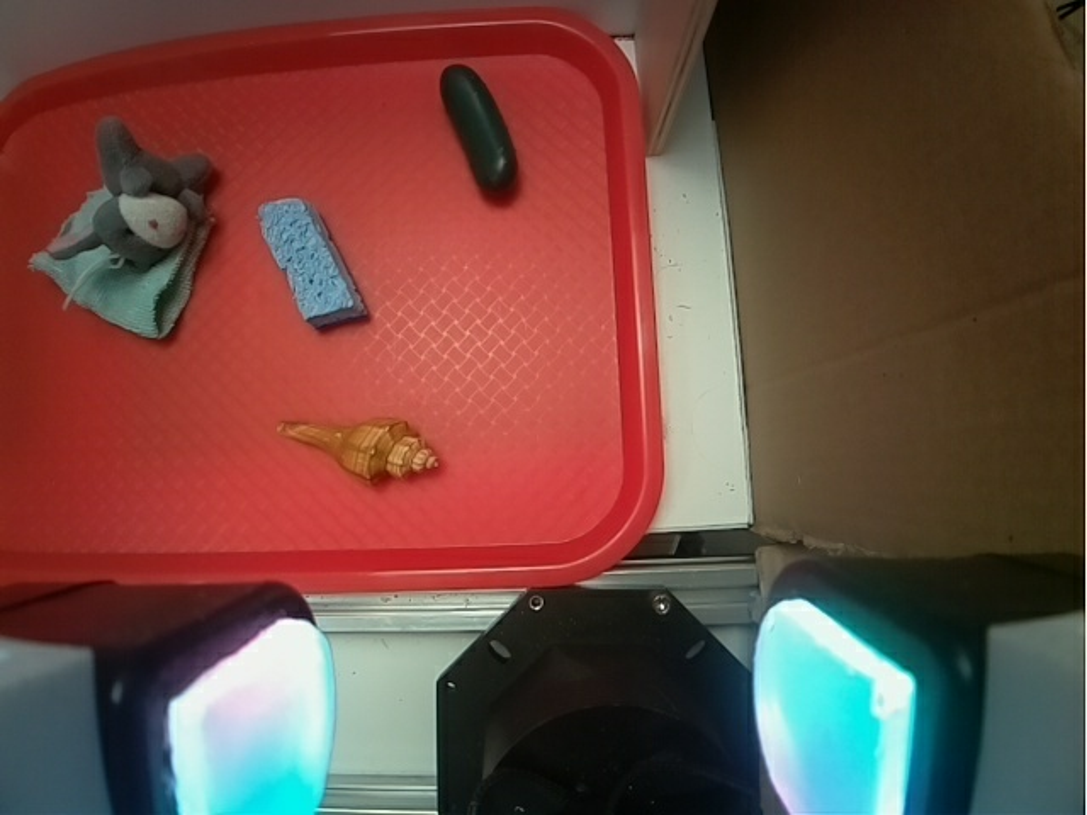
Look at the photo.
Does the blue sponge near (311, 260) surpass 55 mm in width? (yes/no)
No.
The blue sponge near (311, 260) — how long is it?
68 mm.
Please estimate how far the red tray near (510, 510) lies from the blue sponge near (311, 260).
156 mm.
